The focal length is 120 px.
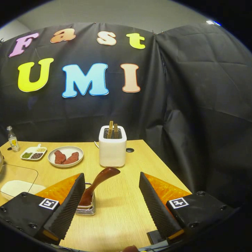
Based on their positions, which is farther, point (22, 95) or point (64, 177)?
point (22, 95)

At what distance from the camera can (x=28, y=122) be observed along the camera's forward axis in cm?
65.1

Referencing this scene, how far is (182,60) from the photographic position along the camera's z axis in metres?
0.676

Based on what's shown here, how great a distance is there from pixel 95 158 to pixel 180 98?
0.796 m

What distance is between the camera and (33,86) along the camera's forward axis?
592 millimetres

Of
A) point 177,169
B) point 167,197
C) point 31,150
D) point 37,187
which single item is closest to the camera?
point 167,197

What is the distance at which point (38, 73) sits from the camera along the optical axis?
1.909 ft

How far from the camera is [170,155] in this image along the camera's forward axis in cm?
87.1

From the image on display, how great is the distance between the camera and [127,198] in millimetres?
303

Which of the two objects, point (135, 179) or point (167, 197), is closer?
point (167, 197)

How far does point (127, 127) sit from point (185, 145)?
0.532m

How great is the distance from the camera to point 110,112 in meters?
0.905

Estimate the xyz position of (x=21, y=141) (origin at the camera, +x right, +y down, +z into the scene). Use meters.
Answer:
(-0.862, 0.145, 0.615)

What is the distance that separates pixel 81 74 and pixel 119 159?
0.758 metres

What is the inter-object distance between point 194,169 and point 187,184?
0.149 m

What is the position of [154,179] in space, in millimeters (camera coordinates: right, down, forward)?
(37, 72, 117)

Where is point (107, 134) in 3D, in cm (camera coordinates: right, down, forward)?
(-9.8, 4.6, 56.8)

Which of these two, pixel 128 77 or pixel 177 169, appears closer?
pixel 177 169

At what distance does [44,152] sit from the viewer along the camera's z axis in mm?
519

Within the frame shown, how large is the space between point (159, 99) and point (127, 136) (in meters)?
0.487

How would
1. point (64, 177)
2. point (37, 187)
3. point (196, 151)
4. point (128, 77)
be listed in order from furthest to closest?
1. point (128, 77)
2. point (196, 151)
3. point (64, 177)
4. point (37, 187)

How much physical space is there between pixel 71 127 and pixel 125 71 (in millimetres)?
707

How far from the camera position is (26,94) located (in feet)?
1.912
